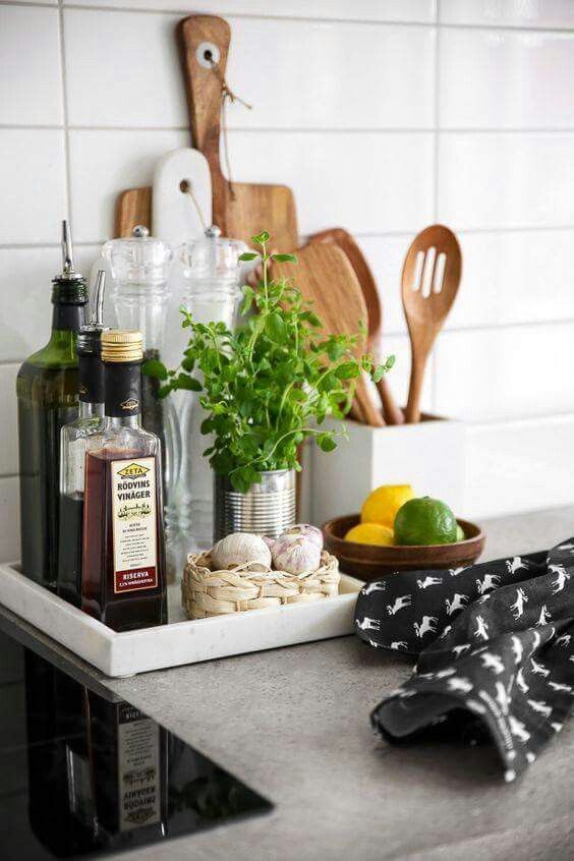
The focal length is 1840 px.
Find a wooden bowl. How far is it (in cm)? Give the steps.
Pixel: (398, 555)
Edge pixels: (325, 547), (479, 553)
Size in the image = sqrt((479 - 325)^2 + (553 - 547)^2) = 154 px
True size: about 13.6 cm
Distance = focal length * true size / size in the image = 1840 * 13.6 / 154 = 162.5 cm
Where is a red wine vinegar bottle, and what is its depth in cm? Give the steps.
Pixel: (122, 501)
Edge pixels: (120, 330), (124, 629)
Size in the image = sqrt((124 - 120)^2 + (629 - 330)^2) = 299 px
True size: about 23.6 cm
Distance = focal length * true size / size in the image = 1840 * 23.6 / 299 = 145.2 cm
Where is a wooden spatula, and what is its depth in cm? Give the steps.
Pixel: (428, 299)
Edge pixels: (410, 421), (439, 224)
Size in the image = sqrt((439 - 410)^2 + (421 - 224)^2) = 199 px
True size: about 19.4 cm
Distance = focal length * true size / size in the image = 1840 * 19.4 / 199 = 179.4 cm
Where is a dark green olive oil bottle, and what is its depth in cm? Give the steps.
Pixel: (47, 419)
Edge pixels: (32, 578), (65, 224)
Size in the image = sqrt((65 - 32)^2 + (578 - 224)^2) = 356 px
True size: about 30.0 cm
Distance = focal length * true size / size in the image = 1840 * 30.0 / 356 = 155.1 cm
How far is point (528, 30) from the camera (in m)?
1.913
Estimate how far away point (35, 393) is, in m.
1.553
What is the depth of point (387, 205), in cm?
184.6
